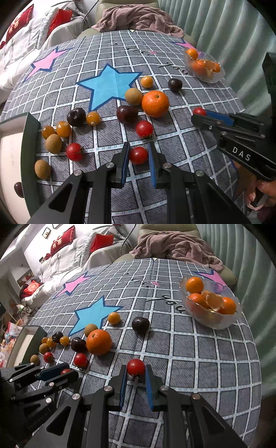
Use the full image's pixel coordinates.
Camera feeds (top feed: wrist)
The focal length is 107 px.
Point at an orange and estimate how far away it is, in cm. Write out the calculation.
Location: (155, 104)
Endpoints: (142, 99), (168, 108)
Size in pixels = √((168 - 142)² + (108 - 99)²) = 28 px
Physical size ≈ 3.7 cm
Distance = focal length · physical size / size in pixels = 107 · 3.7 / 28 = 14.1 cm
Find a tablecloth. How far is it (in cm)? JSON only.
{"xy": [172, 155], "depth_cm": 13.1}
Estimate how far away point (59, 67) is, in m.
0.208
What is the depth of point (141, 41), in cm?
31.2
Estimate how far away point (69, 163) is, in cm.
10.9
